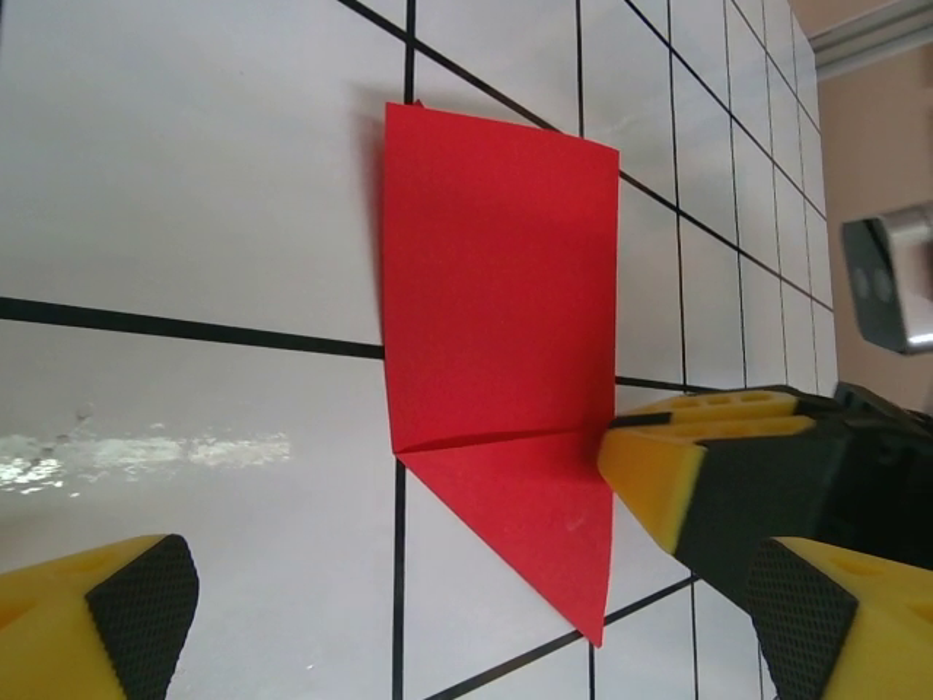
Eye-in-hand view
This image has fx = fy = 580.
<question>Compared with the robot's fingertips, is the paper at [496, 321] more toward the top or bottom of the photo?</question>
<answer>top</answer>
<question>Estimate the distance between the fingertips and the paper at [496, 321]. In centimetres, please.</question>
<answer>10.5 centimetres</answer>
